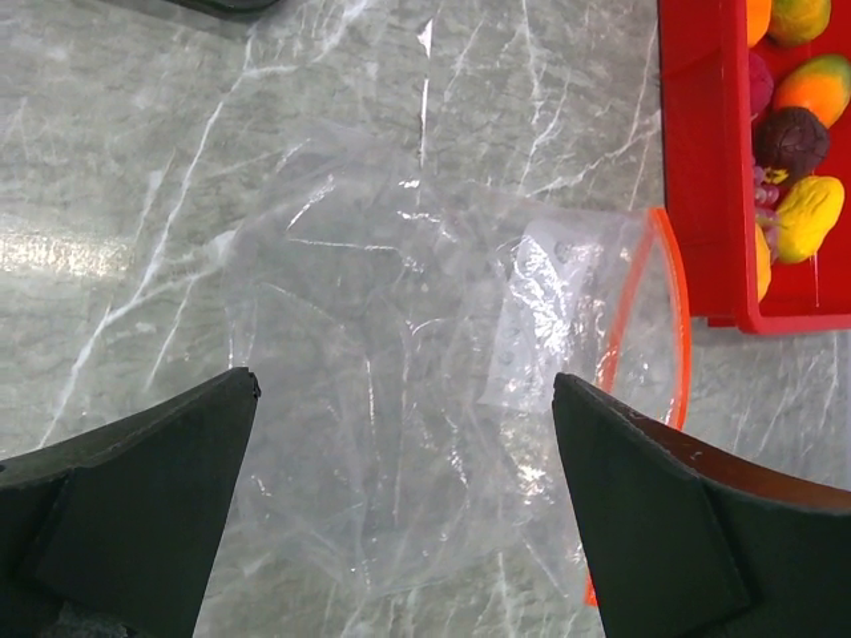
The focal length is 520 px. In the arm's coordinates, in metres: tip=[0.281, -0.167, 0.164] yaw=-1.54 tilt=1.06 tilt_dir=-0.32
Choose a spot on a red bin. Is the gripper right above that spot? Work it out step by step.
Red bin: at (701, 32)
Where the gripper would land: (266, 372)
Gap right in the image ≈ 0.311 m
Gap up in the image ≈ 0.269 m
Image right, in the arm's axes = (cos(yaw), sin(yaw)) = (cos(-1.54), sin(-1.54)) = (0.031, -1.000)
Image up, in the arm's axes = (-sin(yaw), cos(yaw)) = (1.000, 0.031)
Move = gap right × image right + gap up × image up = 0.311 × (0.031, -1.000) + 0.269 × (1.000, 0.031) = (0.279, -0.303) m
Goal = tip + move = (0.281, -0.167) + (0.279, -0.303) = (0.560, -0.470) m
Length of the move = √(0.279² + (-0.303)²) = 0.412 m
Lined up (within 0.02 m)? 0.412 ≥ 0.02, so no
